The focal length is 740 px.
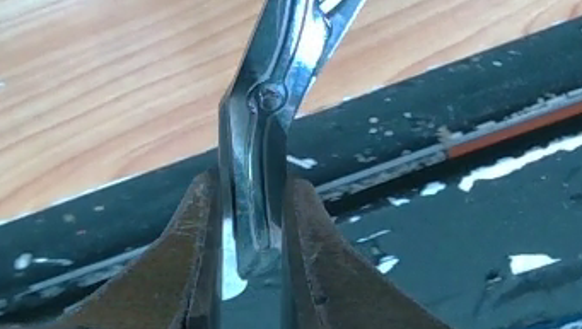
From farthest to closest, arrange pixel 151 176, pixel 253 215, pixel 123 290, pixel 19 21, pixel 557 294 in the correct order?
pixel 557 294, pixel 151 176, pixel 19 21, pixel 253 215, pixel 123 290

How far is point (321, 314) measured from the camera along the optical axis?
0.09 m

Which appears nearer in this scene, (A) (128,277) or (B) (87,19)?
(A) (128,277)

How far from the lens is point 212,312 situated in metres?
0.09

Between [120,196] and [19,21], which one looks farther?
[120,196]

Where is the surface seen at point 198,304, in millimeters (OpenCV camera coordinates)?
(-11, 16, 87)

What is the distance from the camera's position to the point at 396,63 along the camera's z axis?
19.0cm

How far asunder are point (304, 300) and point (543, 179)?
0.14m

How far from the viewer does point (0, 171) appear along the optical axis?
0.20 meters

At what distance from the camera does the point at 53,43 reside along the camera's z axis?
0.599ft

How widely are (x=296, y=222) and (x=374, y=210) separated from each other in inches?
3.90

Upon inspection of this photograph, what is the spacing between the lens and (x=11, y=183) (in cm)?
20.1

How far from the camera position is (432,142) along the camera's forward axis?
21.8 cm

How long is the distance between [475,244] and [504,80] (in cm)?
4.9

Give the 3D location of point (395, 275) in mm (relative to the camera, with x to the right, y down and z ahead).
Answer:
(31, 33, 225)

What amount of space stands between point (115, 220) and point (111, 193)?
0.01 meters

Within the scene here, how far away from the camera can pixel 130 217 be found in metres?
0.22

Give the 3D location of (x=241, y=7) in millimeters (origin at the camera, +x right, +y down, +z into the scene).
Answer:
(-12, -39, 181)

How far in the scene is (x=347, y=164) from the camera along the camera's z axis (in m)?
0.22

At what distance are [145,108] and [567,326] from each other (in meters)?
0.14

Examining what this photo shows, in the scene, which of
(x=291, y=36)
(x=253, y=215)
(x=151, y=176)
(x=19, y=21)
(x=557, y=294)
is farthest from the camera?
(x=557, y=294)

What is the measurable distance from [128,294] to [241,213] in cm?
5.8

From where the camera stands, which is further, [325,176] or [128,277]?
[325,176]
